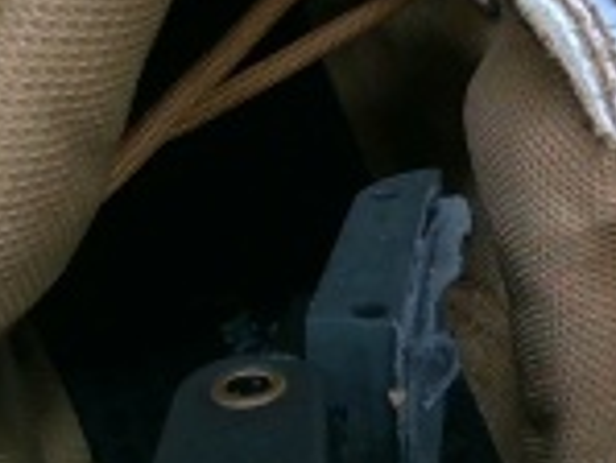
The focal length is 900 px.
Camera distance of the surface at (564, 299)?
~99 millimetres.
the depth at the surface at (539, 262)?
~101 millimetres.
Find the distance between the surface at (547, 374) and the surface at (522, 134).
~28 millimetres.
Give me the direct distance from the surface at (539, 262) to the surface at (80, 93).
~52 millimetres.
